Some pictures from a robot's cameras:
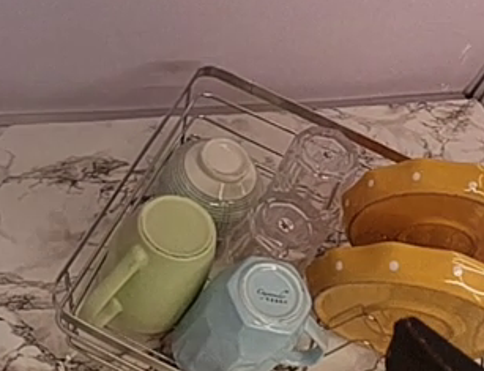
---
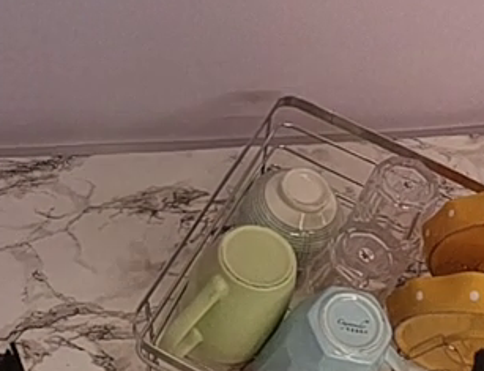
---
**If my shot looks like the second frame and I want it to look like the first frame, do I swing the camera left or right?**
right

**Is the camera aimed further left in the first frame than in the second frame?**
no

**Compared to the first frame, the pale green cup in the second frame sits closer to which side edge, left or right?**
right

